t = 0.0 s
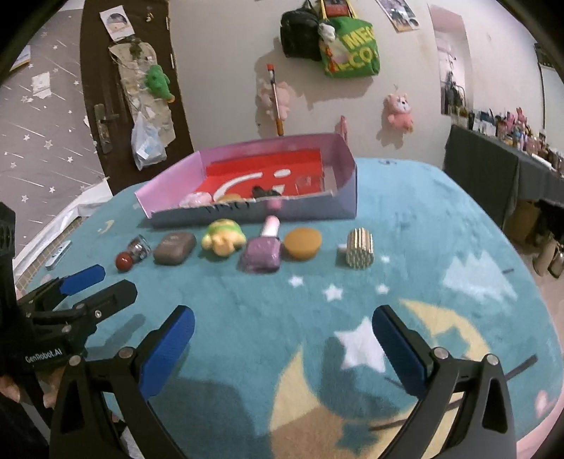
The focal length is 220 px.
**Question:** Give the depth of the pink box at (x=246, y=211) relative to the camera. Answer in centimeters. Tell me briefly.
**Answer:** Close to 25.9 cm.

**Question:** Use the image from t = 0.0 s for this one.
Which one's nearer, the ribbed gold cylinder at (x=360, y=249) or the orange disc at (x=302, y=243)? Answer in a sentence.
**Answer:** The ribbed gold cylinder is nearer the lens.

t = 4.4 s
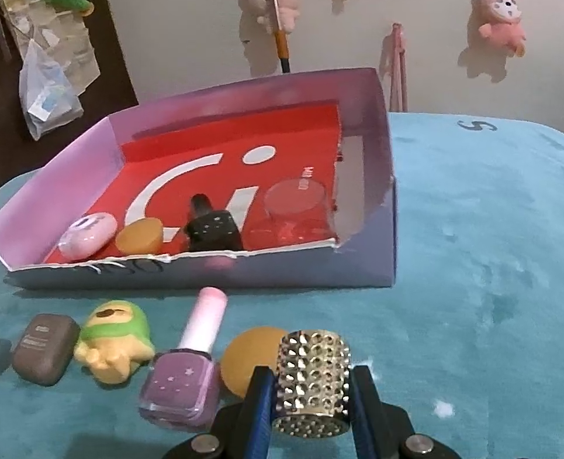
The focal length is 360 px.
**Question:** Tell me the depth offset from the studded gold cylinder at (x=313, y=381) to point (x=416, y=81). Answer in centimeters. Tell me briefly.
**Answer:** Around 106.4 cm deeper.

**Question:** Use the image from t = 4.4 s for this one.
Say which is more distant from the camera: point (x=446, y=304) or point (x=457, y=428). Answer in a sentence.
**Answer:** The farther one is point (x=446, y=304).

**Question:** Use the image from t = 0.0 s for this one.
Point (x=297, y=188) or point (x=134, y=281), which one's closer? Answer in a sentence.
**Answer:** Point (x=134, y=281) is in front.

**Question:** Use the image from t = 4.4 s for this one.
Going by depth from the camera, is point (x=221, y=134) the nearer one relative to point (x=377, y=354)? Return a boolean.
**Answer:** false

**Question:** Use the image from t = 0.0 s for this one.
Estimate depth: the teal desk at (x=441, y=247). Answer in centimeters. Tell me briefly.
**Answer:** Close to 18.9 cm.

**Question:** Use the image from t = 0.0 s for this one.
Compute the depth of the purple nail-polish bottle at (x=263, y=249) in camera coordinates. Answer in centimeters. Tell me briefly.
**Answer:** Depth: 20.2 cm.

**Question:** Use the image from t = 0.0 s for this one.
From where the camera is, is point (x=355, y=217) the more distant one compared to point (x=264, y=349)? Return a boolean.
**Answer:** true

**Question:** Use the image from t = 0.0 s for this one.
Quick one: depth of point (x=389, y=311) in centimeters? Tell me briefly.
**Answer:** Somewhere near 9.6 cm.

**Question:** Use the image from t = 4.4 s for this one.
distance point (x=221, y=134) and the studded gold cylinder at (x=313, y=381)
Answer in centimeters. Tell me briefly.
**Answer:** About 31.8 cm, straight-line.

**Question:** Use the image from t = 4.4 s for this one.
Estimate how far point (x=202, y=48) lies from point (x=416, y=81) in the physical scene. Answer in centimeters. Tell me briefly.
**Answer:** Looks like 80.1 cm.

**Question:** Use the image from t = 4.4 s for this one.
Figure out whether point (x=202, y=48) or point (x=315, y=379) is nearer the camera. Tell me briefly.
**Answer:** Should be point (x=315, y=379).

